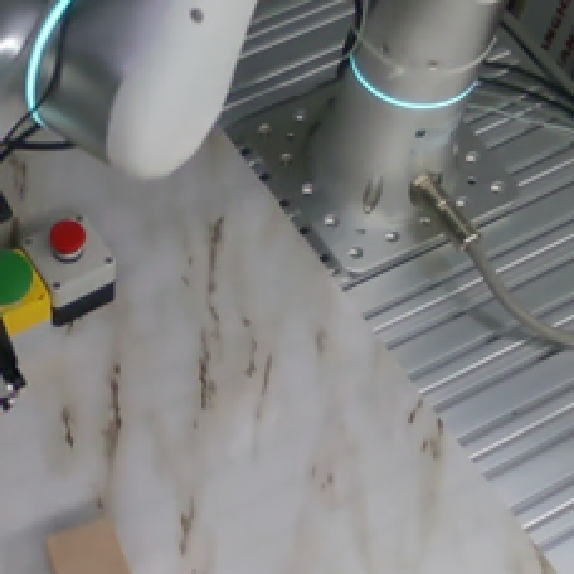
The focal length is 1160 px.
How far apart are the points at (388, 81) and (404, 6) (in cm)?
8.6
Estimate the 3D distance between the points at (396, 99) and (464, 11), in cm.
11.9
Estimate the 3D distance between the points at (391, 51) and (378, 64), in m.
0.023
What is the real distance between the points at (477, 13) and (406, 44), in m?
0.065
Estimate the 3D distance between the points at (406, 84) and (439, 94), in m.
0.035
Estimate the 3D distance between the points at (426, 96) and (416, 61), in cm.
4.7
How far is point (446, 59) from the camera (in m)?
1.038
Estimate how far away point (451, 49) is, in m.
1.028
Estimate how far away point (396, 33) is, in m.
1.031
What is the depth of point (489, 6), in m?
0.996
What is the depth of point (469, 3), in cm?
98.0
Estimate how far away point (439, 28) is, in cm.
100.7
